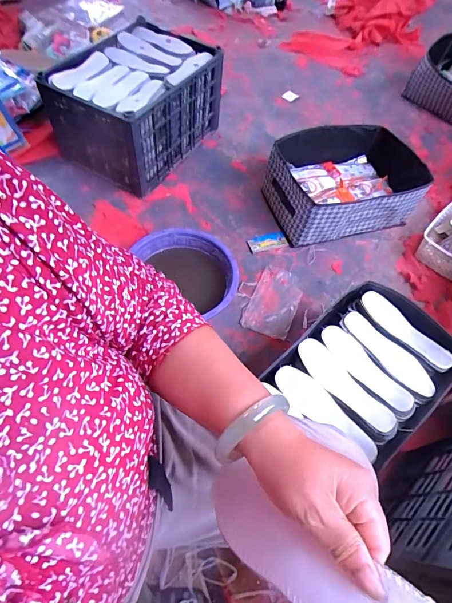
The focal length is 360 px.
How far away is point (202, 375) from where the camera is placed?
0.31 meters

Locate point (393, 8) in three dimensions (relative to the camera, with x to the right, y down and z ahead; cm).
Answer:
(78.7, -137.4, 170.5)

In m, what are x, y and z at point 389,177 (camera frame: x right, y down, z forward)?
(0.547, -0.417, 1.218)

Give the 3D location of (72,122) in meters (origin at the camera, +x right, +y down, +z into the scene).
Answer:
(-0.499, -0.581, 1.182)

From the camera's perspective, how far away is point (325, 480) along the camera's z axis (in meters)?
0.24

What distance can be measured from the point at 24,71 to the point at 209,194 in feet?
3.25

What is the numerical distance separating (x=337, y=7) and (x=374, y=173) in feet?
4.42

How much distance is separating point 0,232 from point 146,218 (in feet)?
3.38

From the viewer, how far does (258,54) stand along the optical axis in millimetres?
1994

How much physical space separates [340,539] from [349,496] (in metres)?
0.03

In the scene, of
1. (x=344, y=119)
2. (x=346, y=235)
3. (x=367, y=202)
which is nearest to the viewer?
(x=367, y=202)

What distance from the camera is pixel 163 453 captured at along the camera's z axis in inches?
16.61

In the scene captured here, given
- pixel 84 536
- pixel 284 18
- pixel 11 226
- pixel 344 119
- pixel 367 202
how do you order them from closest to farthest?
pixel 11 226 < pixel 84 536 < pixel 367 202 < pixel 344 119 < pixel 284 18

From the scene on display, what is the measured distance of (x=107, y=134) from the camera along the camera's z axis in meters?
1.13

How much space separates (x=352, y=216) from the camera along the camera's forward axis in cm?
104.1

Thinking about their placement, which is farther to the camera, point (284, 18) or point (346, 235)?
point (284, 18)

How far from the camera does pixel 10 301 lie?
0.711ft

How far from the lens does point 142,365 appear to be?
353mm

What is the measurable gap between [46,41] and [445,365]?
2.17 metres

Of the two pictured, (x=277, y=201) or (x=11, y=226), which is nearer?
(x=11, y=226)

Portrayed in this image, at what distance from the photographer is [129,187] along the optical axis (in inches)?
49.38

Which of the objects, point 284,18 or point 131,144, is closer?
point 131,144

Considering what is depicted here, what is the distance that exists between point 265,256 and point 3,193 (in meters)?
0.95
